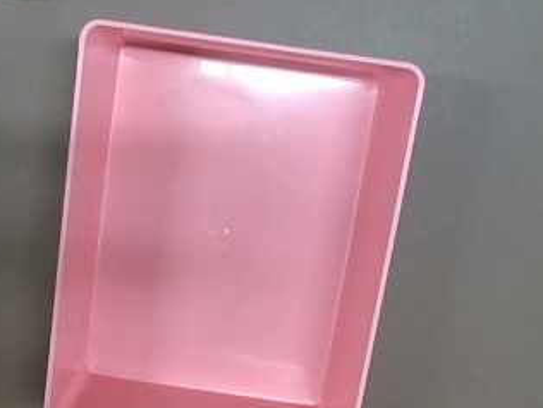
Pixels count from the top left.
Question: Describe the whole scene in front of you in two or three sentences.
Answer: An empty pink plastic bin with rounded corners lies on a plain grey surface, seen from above and slightly tilted. Light reflects brightly off the far end of its glossy base. Its near end is cut off by the bottom edge of the picture.

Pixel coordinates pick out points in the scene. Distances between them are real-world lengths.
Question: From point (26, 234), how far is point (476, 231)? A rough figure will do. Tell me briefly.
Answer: About 40 centimetres.

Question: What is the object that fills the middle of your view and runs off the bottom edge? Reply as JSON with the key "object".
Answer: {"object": "pink plastic bin"}

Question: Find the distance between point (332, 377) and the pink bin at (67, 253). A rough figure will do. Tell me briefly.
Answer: Around 26 centimetres.

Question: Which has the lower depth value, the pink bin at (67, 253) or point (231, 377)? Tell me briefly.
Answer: The pink bin at (67, 253), by the look of it.

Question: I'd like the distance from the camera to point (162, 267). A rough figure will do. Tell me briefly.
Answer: 59 centimetres from the camera.

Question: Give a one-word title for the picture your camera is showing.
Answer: Container

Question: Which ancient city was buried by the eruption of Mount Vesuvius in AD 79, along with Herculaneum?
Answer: Pompeii

